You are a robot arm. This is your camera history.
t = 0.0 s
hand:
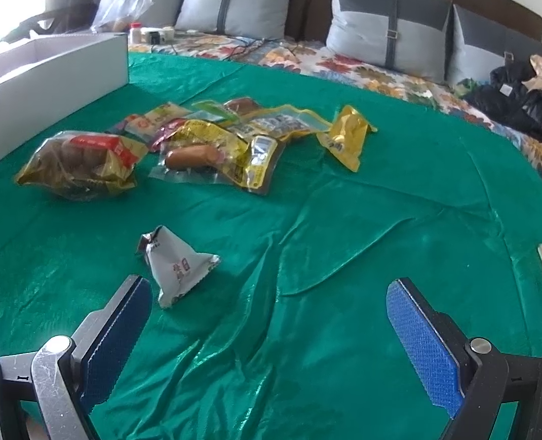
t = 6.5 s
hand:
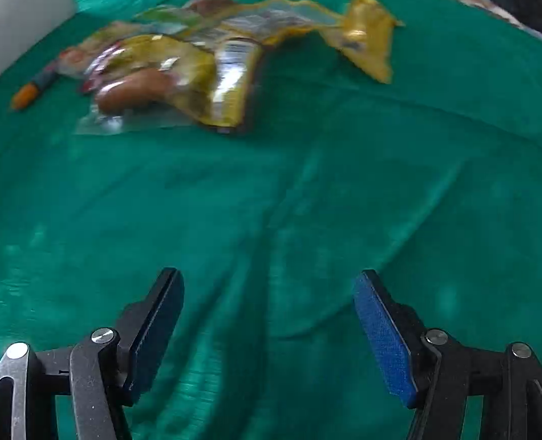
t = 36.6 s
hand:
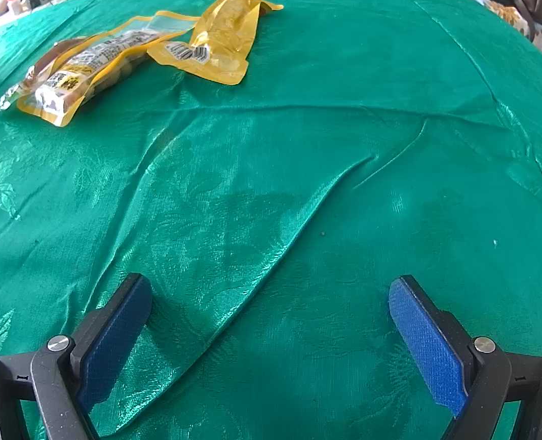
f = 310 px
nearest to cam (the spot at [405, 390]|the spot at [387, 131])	the spot at [405, 390]
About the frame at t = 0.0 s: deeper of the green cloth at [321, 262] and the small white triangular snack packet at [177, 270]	the green cloth
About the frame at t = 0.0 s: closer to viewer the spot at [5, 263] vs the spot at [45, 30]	the spot at [5, 263]
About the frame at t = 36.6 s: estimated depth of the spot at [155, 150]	15.3 cm
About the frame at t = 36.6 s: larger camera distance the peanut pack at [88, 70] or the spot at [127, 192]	the peanut pack at [88, 70]
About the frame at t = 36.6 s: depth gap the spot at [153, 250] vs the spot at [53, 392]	7.4 cm
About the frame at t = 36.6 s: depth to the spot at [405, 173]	14.3 cm
